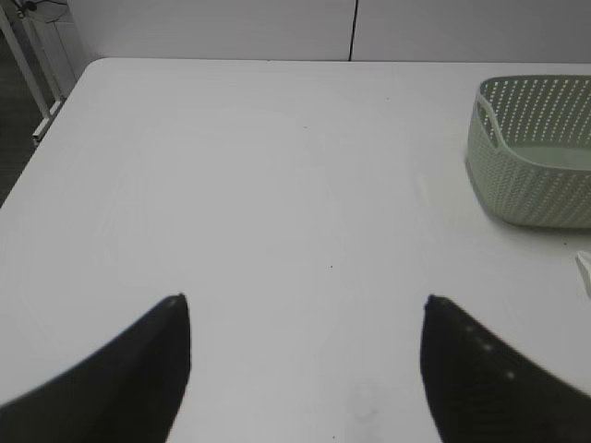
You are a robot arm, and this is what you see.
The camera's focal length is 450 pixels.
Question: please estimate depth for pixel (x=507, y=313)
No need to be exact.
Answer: 38 cm

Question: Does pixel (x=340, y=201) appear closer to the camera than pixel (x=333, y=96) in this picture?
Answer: Yes

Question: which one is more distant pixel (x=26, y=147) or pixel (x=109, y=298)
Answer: Pixel (x=26, y=147)

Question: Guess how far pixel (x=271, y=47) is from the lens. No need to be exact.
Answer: 69 cm

